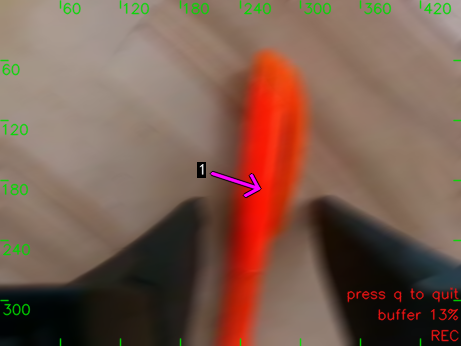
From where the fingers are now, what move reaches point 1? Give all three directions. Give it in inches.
Left: 0.1 inches / up: 0.5 inches / back: 0.5 inches
